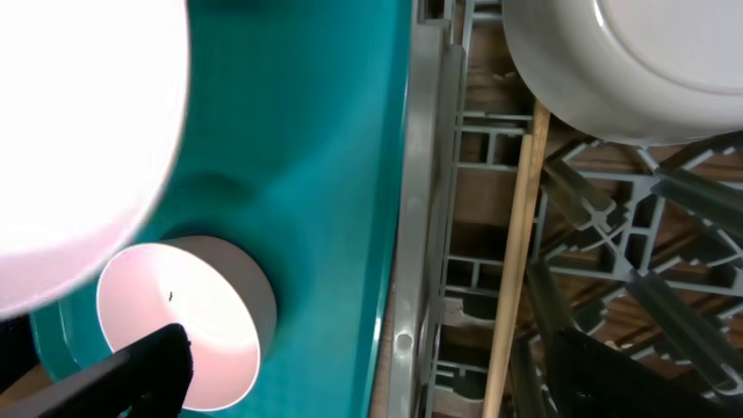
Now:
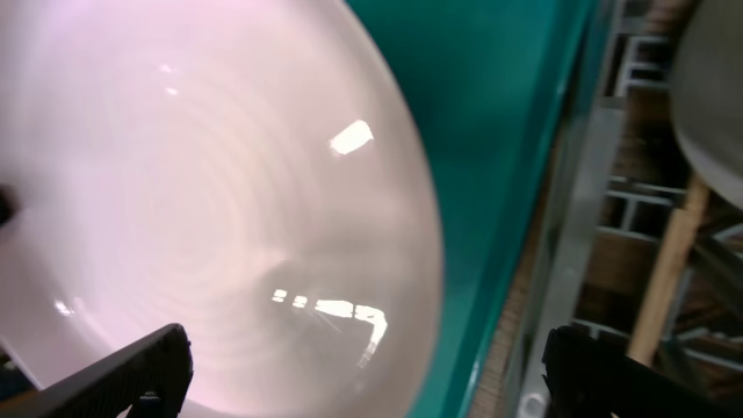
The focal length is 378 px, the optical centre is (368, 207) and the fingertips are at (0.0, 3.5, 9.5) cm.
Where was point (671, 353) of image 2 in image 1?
[537, 273]
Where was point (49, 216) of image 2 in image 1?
out of view
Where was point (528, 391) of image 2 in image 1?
[399, 328]
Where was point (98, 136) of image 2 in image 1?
out of view
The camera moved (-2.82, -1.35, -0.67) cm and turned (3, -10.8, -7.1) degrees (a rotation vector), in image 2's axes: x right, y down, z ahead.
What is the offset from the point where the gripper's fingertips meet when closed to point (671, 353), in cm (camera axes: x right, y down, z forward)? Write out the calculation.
Same point in image 1: (537, 273)
Lens distortion: small
With the camera's turn undone = (537, 273) rotated by (-3, 10.8, 7.1) degrees = (622, 330)
Shift in x = 622 - 671 = -49 px
Pixels from centre = 622 - 368 = 254 px
Depth = (focal length × move right - pixels from centre × move ahead) / shift = (378 × (-2.82) - 254 × (-0.67)) / (-49) = (-1065.96 - (-170.18)) / (-49) = -895.78 / (-49) = 18.3 cm
Right of the camera ≈ 14.9 cm
Down from the camera ≈ 7.2 cm
From the fingertips = (right, down, depth) - fingertips = (14.9, 7.2, 18.3) - (0.0, 3.5, 9.5) = (14.9, 3.7, 8.8) cm
Is that point where the fingertips would close? no
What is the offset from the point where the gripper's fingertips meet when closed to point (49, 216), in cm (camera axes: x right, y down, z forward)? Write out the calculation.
Same point in image 1: out of view, so can't triangulate
Depth ≈ 15.1 cm
Right of the camera ≈ -12.9 cm
Down from the camera ≈ 0.4 cm
From the fingertips = (right, down, depth) - fingertips = (-12.9, 0.4, 15.1) - (0.0, 3.5, 9.5) = (-12.9, -3.1, 5.6) cm
Is that point where the fingertips would close? no
